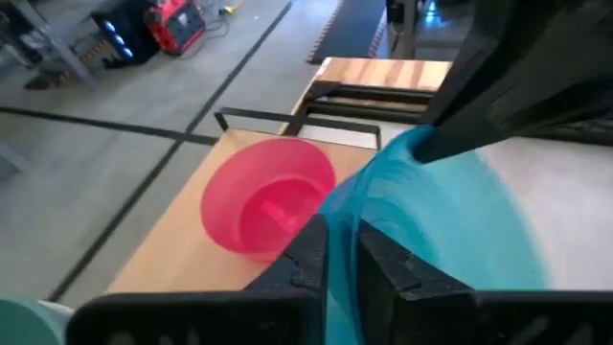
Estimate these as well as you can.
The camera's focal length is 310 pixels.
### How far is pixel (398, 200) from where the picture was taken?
about 145 mm

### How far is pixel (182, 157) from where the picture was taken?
about 1868 mm

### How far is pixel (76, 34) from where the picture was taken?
about 2709 mm

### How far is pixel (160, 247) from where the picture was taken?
about 307 mm

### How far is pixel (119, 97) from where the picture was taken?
about 2492 mm

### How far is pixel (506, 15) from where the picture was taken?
about 110 mm

